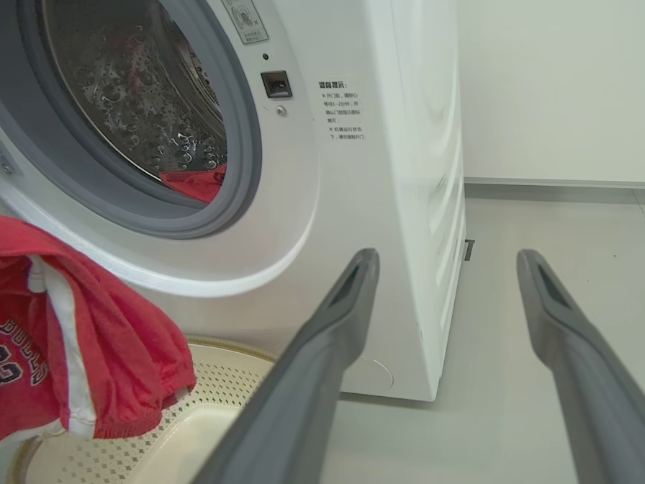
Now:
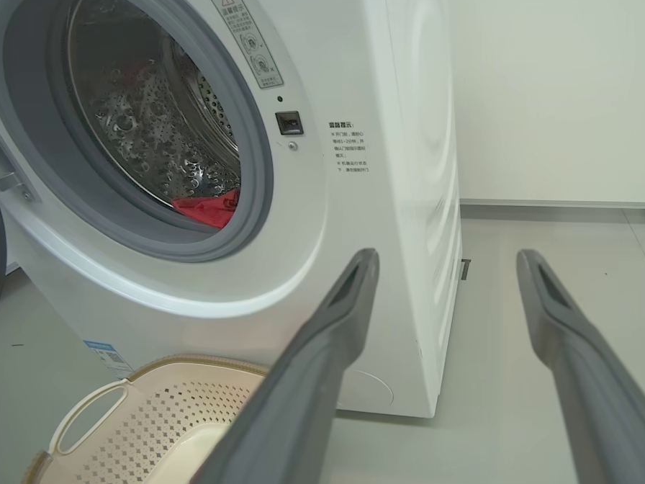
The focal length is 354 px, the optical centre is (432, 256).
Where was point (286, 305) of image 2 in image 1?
[280, 285]
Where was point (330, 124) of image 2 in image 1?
[321, 84]
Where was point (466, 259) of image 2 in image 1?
[469, 239]
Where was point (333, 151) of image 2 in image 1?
[325, 116]
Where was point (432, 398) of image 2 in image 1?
[433, 381]
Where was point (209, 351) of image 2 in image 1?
[202, 332]
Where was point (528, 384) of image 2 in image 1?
[531, 368]
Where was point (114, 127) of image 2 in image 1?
[101, 97]
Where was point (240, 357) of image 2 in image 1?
[235, 338]
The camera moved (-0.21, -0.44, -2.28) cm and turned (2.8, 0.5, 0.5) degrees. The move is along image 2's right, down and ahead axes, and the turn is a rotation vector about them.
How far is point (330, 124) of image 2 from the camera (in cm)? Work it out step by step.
Match in image 1: (321, 84)
Lens distortion: small
With the camera's turn undone = (321, 84) rotated by (-2.8, -0.5, -0.5) degrees = (319, 105)
Parallax in y = 105 - 124 = -19 px
Pixels from centre = 105 - 256 = -151 px
Depth = (focal length × move down - pixels from centre × move ahead) / parallax = (354 × (-0.44) - (-151) × (-2.28)) / (-19) = (-155.76 - 344.28) / (-19) = -500.04 / (-19) = 26.3 cm
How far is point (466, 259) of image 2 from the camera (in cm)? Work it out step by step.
Match in image 1: (469, 239)
Lens distortion: small
With the camera's turn undone = (469, 239) rotated by (-2.8, -0.5, -0.5) degrees = (466, 256)
Parallax in y = 256 - 259 = -3 px, too small to triangulate
Depth ≈ 84.2 cm
